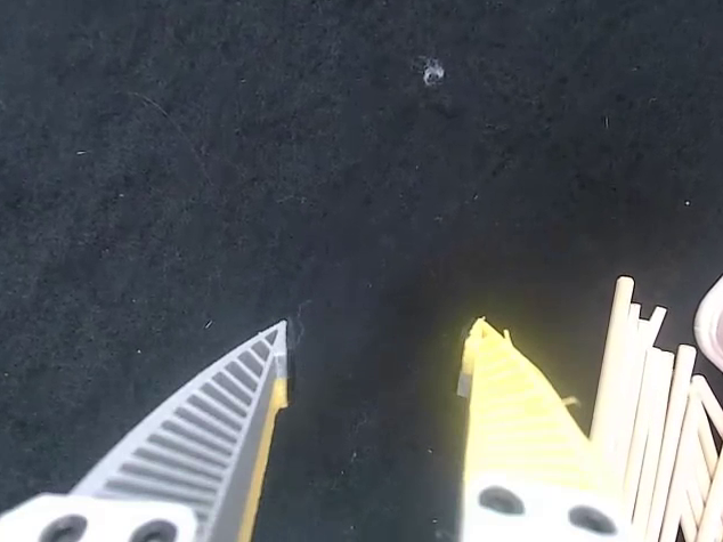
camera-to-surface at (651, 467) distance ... 0.210 m
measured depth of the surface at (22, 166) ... 0.174 m
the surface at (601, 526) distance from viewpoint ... 0.075 m
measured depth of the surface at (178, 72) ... 0.175 m
